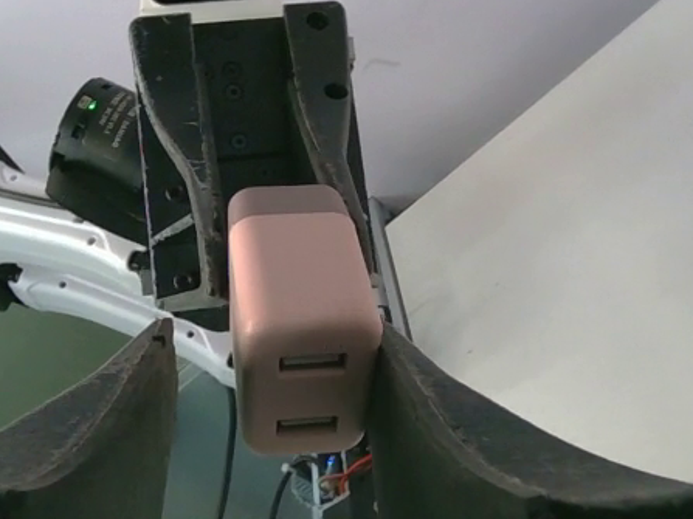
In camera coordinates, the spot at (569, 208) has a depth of 567 millimetres.
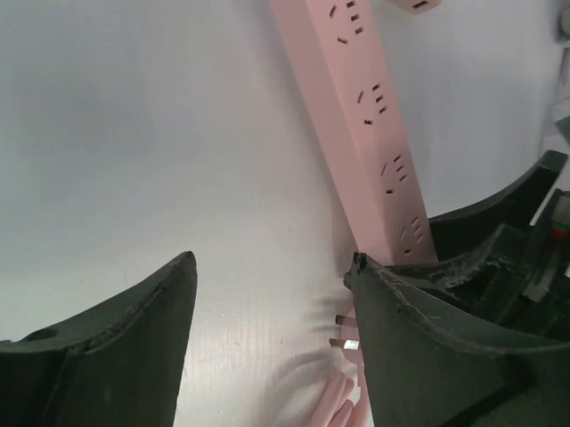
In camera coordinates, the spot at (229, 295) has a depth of 222 millimetres.
